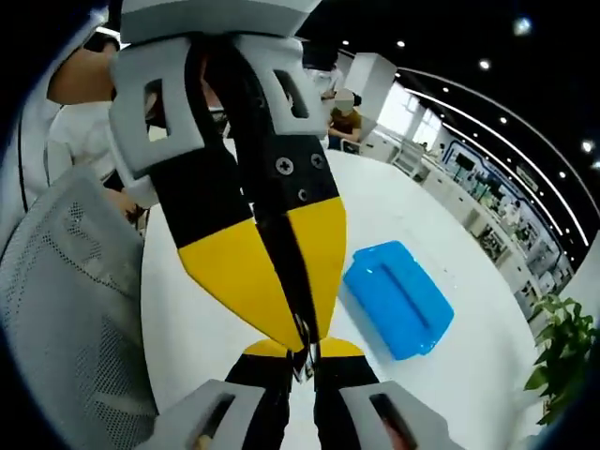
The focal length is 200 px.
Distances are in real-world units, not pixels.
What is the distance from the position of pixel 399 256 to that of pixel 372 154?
3110 mm

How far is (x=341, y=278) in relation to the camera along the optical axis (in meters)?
0.29

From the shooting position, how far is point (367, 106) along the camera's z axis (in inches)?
129.52

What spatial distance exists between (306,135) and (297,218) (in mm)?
30

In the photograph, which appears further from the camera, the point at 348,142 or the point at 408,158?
the point at 408,158

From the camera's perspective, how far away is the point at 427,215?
2.046 feet

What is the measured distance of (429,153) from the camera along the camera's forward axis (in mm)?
4000

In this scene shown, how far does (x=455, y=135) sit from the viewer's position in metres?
3.95

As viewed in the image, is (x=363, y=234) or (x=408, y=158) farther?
(x=408, y=158)

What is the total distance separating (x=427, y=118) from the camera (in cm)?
396.3

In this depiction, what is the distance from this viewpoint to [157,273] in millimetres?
199

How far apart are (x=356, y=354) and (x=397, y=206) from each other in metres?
0.58

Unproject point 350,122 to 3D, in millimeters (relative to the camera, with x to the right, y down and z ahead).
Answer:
(506, -1222, 1797)

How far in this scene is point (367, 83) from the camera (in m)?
2.88

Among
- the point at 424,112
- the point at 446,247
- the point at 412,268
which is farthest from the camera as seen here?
the point at 424,112

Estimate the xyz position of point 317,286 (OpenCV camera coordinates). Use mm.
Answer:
(5, 17, 69)

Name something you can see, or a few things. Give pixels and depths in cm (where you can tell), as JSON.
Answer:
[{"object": "blue container", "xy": [398, 298], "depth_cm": 28.5}, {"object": "mesh chair", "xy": [66, 300]}]

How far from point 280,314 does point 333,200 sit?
0.146 feet
